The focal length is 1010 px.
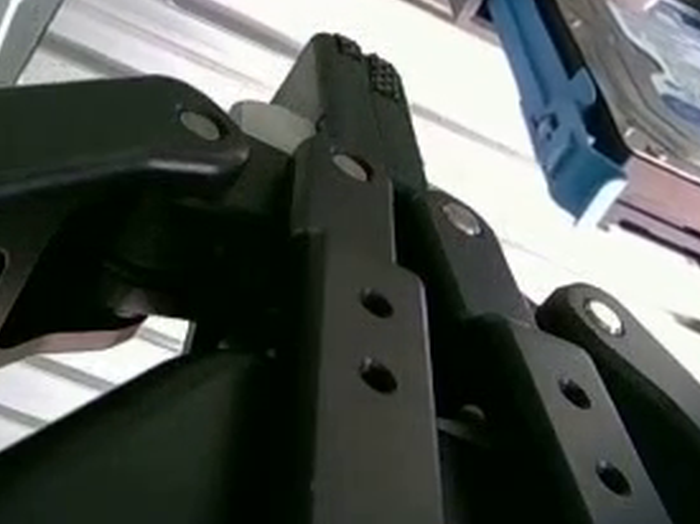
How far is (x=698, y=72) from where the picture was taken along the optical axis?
294 millimetres

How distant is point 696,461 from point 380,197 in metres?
0.043

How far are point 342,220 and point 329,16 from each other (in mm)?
276

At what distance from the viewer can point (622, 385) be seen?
114 millimetres

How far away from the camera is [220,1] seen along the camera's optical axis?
0.364m

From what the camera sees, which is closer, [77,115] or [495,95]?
[77,115]

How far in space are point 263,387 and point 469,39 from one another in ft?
1.011

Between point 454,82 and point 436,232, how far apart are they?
0.906 feet

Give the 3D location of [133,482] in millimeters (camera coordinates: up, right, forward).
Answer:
(-16, -16, 74)

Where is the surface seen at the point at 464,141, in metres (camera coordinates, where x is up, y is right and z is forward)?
(0.049, 0.045, 0.404)

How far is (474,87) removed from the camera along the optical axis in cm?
39.0

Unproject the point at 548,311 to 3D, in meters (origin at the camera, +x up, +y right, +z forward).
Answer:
(-0.006, 0.023, 0.122)

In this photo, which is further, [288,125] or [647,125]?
[647,125]

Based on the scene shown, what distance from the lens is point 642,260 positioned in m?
0.445

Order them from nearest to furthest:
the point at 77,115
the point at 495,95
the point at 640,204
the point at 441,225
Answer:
the point at 77,115 < the point at 441,225 < the point at 640,204 < the point at 495,95

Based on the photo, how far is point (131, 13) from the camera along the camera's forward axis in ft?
1.200

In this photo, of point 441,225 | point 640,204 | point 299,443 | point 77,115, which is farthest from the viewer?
point 640,204

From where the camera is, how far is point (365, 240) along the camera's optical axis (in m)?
0.106

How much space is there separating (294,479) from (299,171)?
0.051 metres

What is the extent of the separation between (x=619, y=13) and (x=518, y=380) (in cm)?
23.4

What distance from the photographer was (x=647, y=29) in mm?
307

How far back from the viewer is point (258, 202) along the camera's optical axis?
0.372 ft
